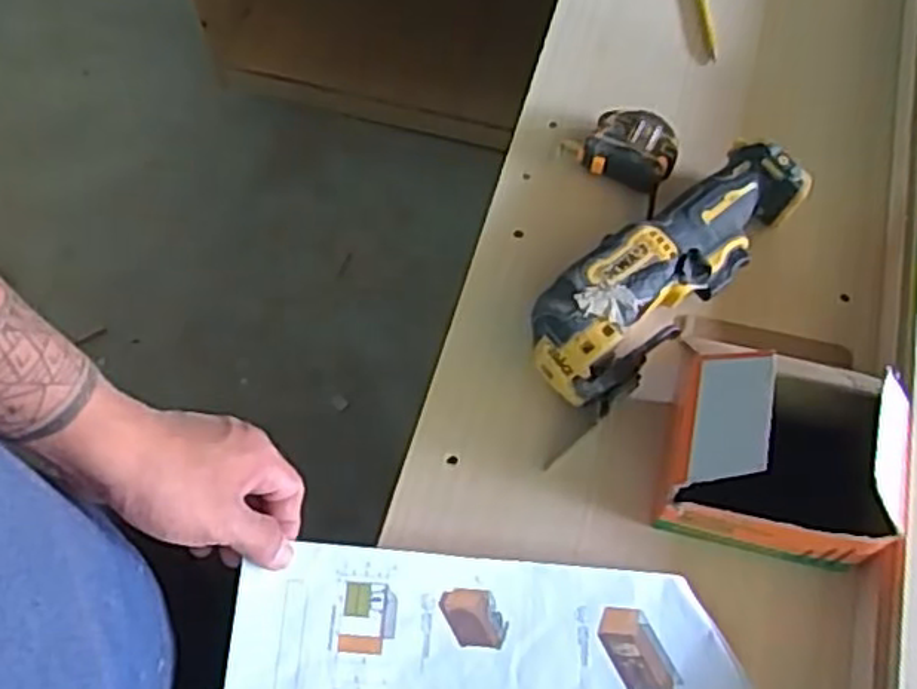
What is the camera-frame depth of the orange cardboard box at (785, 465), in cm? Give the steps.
Edge pixels: (669, 435), (906, 480)
True span across the line of sight ≈ 14.8 cm
Span in the image = sqrt((906 - 669)^2 + (480 - 435)^2) = 241 px
Focal length ≈ 900 px
Depth = focal length * true span / span in the image = 900 * 14.8 / 241 = 55.3 cm
